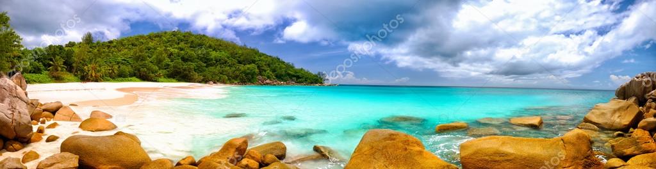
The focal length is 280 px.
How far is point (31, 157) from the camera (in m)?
5.33
